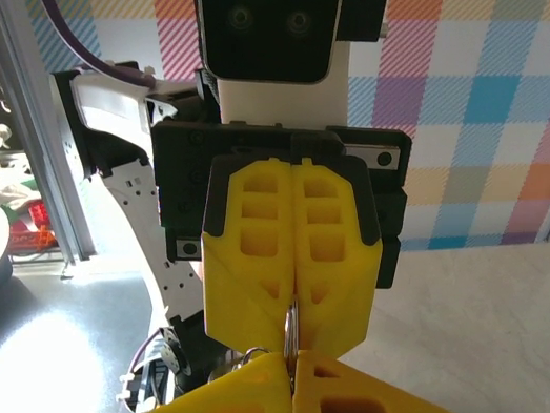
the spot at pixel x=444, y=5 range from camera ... 64.1 centimetres
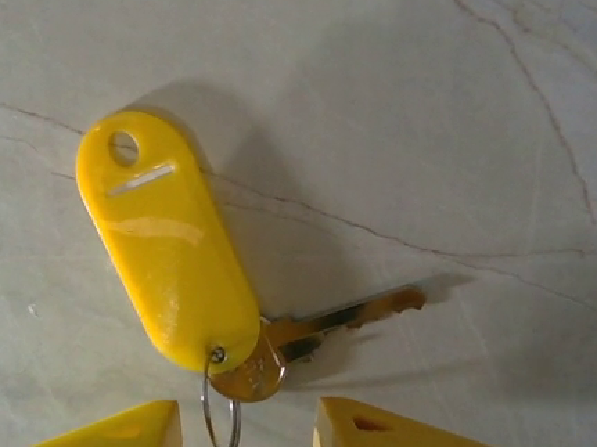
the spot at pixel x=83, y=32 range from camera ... 8.4 centimetres
